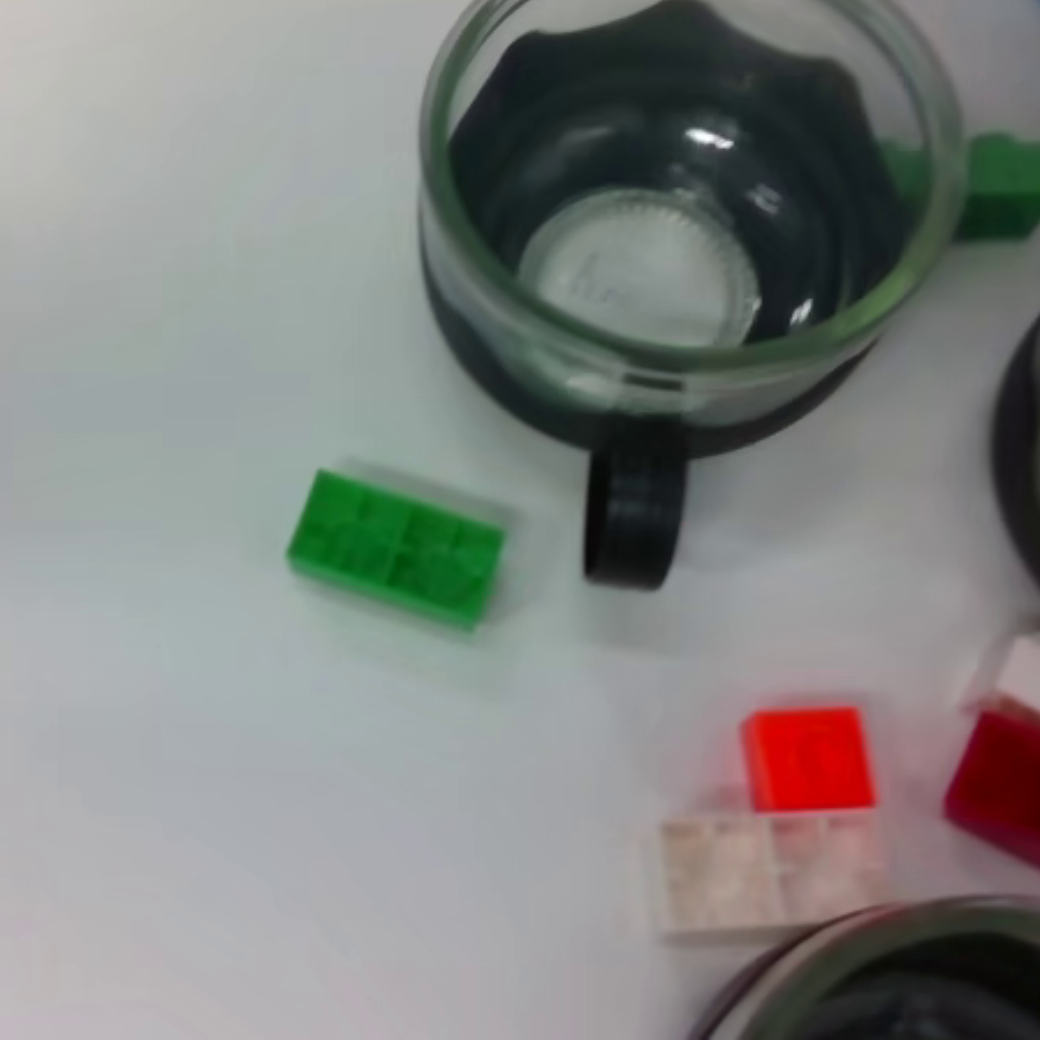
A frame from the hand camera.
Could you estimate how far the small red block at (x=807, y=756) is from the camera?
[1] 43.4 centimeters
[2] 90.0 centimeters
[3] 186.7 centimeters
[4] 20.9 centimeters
4
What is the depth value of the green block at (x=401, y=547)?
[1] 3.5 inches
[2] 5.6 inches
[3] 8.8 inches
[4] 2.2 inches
3
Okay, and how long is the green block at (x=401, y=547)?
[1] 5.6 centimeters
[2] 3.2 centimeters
2
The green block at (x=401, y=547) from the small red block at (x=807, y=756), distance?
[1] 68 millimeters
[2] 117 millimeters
1
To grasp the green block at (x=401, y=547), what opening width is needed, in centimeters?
1.7 centimeters
